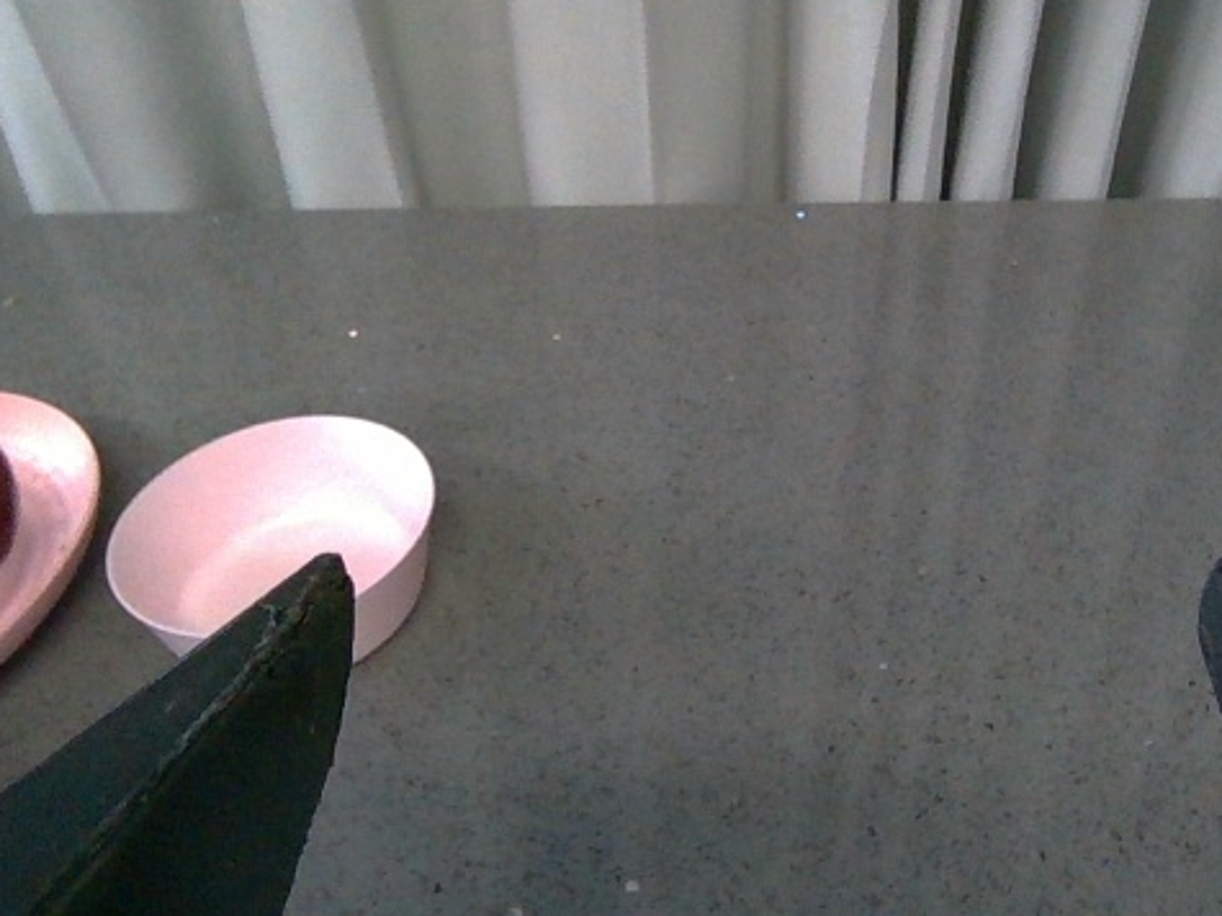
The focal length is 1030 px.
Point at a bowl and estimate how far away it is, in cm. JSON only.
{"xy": [276, 495], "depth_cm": 44.2}
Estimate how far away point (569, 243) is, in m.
0.691
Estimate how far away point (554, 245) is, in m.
0.688
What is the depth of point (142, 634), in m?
0.396
